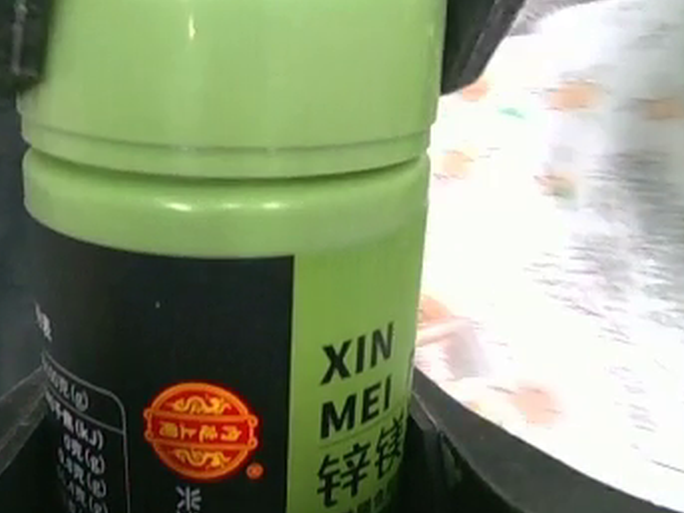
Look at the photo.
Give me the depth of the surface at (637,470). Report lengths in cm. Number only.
29.7
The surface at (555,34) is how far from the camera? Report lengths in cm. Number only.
35.3
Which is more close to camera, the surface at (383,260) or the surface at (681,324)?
surface at (383,260)
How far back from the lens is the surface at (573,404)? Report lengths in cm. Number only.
30.5
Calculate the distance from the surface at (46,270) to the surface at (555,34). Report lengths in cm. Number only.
31.1
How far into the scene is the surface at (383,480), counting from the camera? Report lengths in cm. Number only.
10.0
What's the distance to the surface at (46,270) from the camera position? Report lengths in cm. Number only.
8.5
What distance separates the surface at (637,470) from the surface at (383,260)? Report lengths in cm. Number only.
24.5
